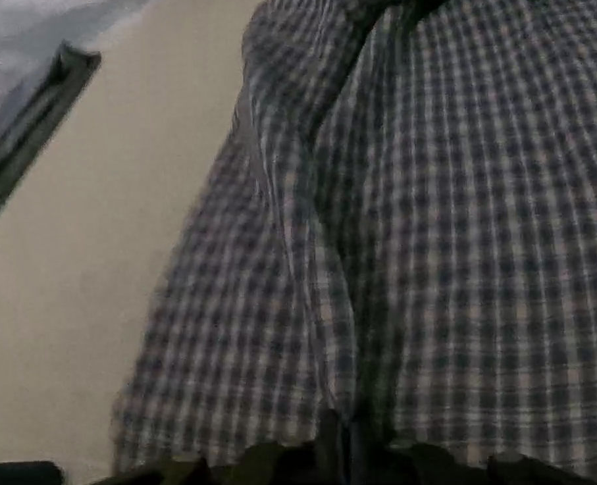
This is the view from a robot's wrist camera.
point-to-point distance pixel (330, 168)–pixel (53, 40) (cm):
70.6
pixel (24, 213) distance from pixel (255, 199) (cm):
39.5
further back: pixel (330, 168) or pixel (104, 197):
pixel (104, 197)
dist pixel (104, 197) to pixel (32, 366) (cm):
14.9
distant one of pixel (24, 213), pixel (255, 199):
pixel (24, 213)
pixel (53, 40) vs pixel (32, 366) farther:
pixel (53, 40)
